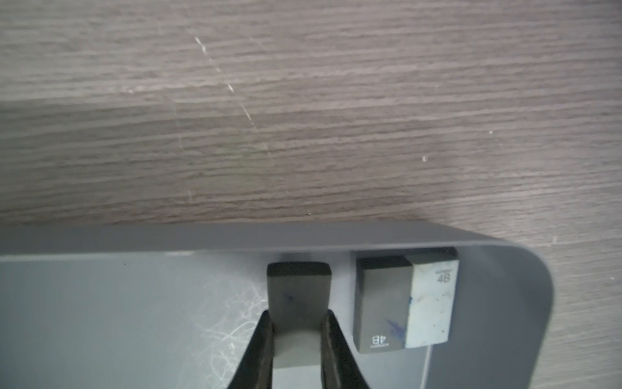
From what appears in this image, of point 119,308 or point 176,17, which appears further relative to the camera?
point 119,308

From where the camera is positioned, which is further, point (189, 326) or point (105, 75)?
point (189, 326)

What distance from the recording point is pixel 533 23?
0.309 ft

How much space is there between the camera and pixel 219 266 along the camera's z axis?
105mm

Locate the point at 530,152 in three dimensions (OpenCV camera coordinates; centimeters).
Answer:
(11.3, -2.0, 10.7)

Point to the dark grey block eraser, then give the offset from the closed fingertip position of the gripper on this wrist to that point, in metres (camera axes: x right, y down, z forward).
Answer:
(298, 286), offset (-0.001, -0.018, -0.012)

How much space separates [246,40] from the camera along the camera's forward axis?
8.6cm

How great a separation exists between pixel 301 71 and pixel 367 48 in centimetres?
2.9

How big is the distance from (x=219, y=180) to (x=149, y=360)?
0.321ft

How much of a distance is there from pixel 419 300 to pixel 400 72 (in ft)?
0.33

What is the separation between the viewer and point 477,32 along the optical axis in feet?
0.30

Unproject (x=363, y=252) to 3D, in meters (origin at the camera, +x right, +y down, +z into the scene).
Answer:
(0.031, 0.026, 0.108)

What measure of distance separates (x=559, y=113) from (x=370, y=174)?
95mm

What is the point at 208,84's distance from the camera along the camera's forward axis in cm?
8.9

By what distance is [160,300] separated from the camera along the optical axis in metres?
0.11

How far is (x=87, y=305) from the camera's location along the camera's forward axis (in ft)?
0.34

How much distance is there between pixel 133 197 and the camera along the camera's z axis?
0.10 meters
